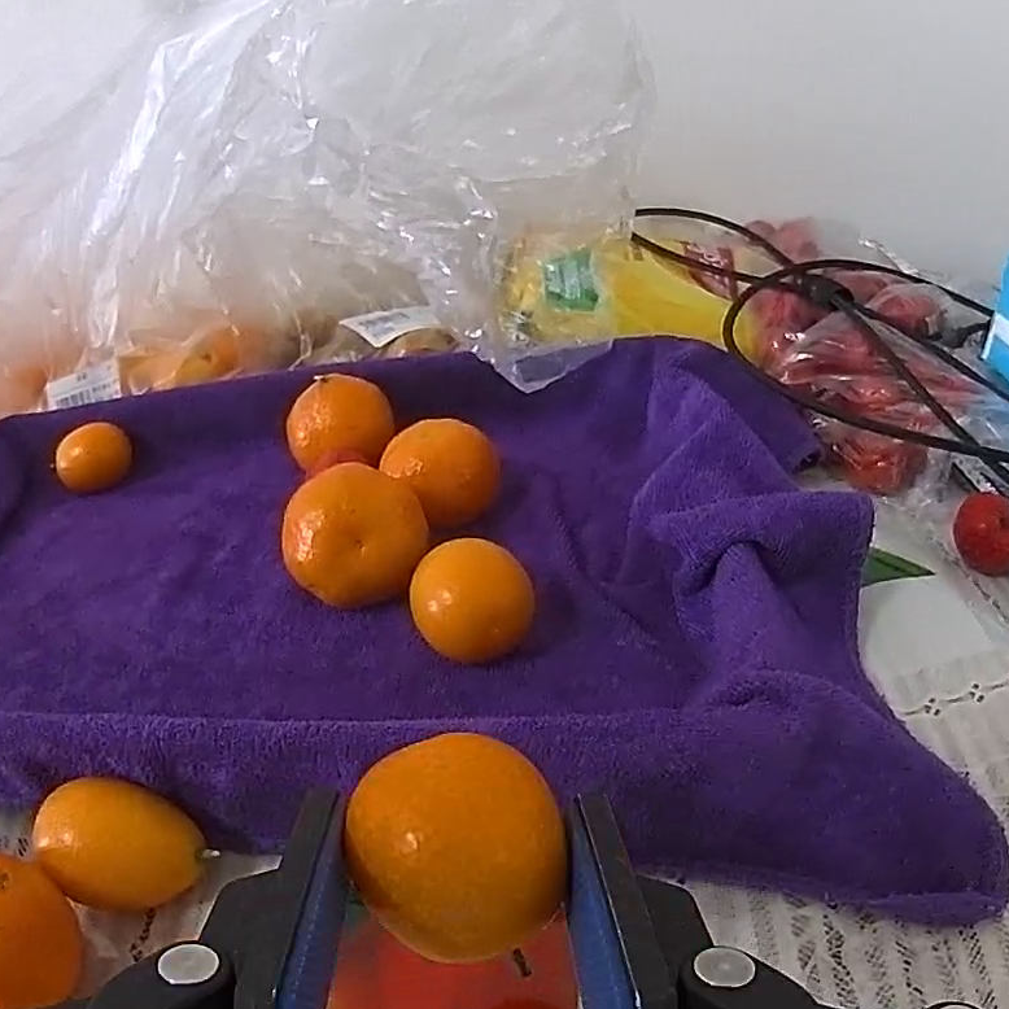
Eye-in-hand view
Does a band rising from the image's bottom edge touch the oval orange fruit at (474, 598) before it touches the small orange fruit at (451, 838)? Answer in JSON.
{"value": "no"}
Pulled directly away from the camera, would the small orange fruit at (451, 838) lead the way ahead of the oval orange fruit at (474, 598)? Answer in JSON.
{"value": "no"}
